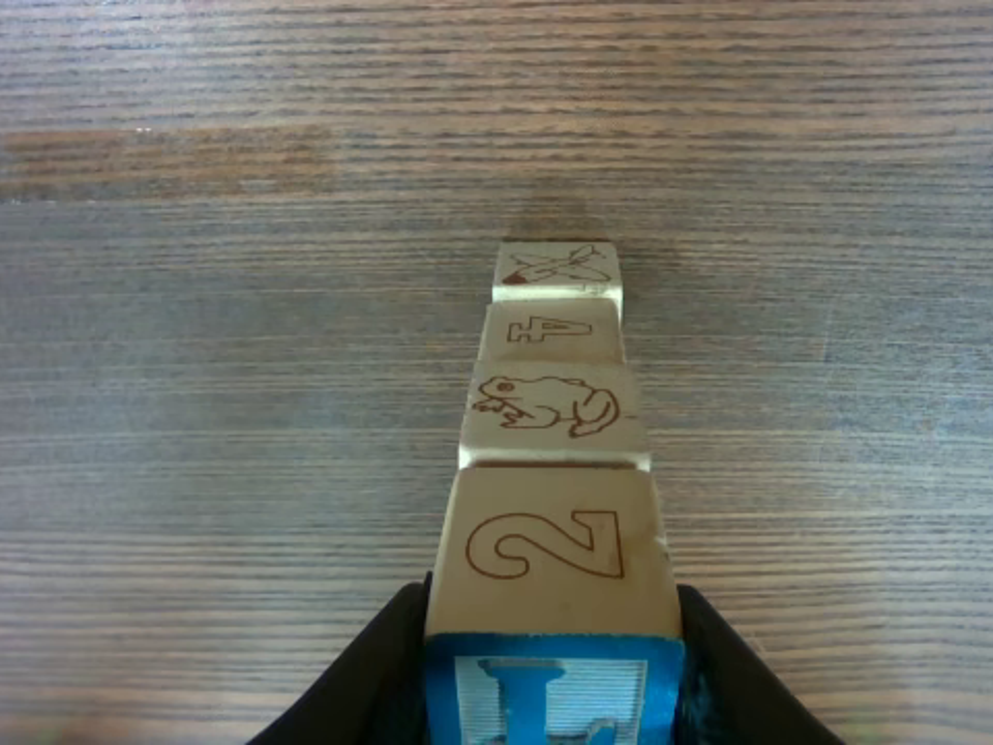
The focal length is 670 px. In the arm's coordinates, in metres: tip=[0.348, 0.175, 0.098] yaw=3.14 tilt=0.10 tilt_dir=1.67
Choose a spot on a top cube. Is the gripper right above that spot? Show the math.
Top cube: at (555, 270)
Spot straight below the gripper: (550, 617)
Gap right in the picture ≈ 0.001 m
Gap up in the picture ≈ 0.017 m
Picture right, in the arm's axes = (cos(yaw), sin(yaw)) = (cos(3.14), sin(3.14)) = (-1.000, 0.002)
Picture up, in the arm's axes = (-sin(yaw), cos(yaw)) = (-0.002, -1.000)
Move = gap right × picture right + gap up × picture up = 0.001 × (-1.000, 0.002) + 0.017 × (-0.002, -1.000) = (-0.001, -0.017) m
Goal = tip + move = (0.348, 0.175) + (-0.001, -0.017) = (0.347, 0.158) m
Length of the move = √((-0.001)² + (-0.017)²) = 0.017 m
Lined up (within 0.02 m)? 0.017 < 0.02, so yes
